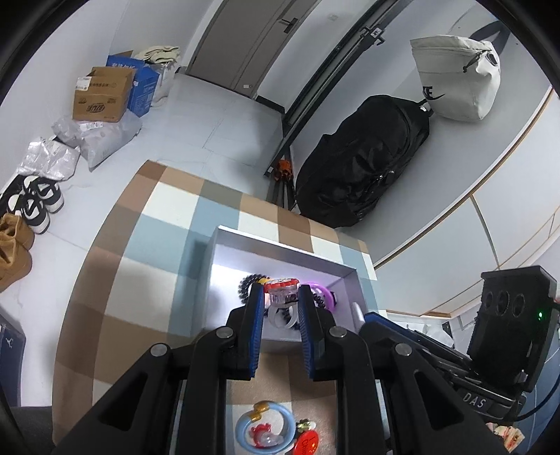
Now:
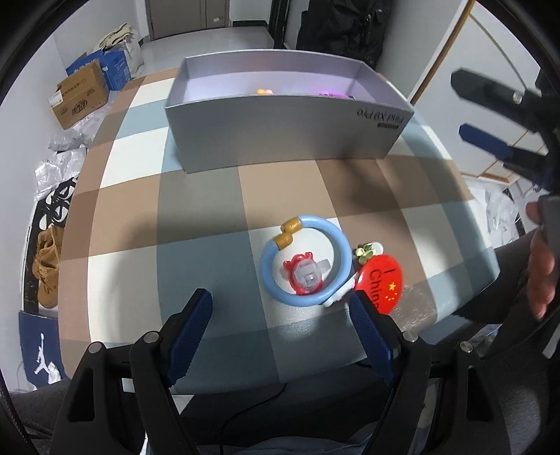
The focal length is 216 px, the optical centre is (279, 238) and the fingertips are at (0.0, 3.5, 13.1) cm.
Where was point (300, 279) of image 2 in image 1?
[261, 439]
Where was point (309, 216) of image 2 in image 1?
[274, 403]
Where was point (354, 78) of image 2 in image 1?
[342, 277]
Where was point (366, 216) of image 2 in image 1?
[310, 401]
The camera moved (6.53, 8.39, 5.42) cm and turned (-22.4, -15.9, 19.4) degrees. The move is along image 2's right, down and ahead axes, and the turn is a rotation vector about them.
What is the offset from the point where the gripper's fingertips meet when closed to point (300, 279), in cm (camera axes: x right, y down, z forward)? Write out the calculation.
In image 1: (261, 439)
Lens distortion: too large to triangulate
Estimated depth ~ 11.6 cm
Right of the camera = (x - centre x) * depth / focal length = (300 - 279) * 11.6 / 216 = 1.1 cm
Down from the camera = (y - centre y) * depth / focal length = (279 - 238) * 11.6 / 216 = 2.2 cm
From the fingertips = (right, down, depth) - fingertips = (1.1, 2.2, 11.6) - (0.0, 3.5, 13.1) = (1.1, -1.3, -1.5) cm
Between the fingers? maybe
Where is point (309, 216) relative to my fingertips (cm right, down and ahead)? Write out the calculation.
In image 1: (274, 403)
Lens distortion: too large to triangulate
Estimated depth ~ 13.7 cm
Right of the camera = (x - centre x) * depth / focal length = (309 - 279) * 13.7 / 216 = 1.9 cm
Down from the camera = (y - centre y) * depth / focal length = (216 - 238) * 13.7 / 216 = -1.4 cm
From the fingertips = (right, down, depth) - fingertips = (1.9, -1.4, 13.7) - (0.0, 3.5, 13.1) = (1.9, -4.9, 0.6) cm
Between the fingers? no
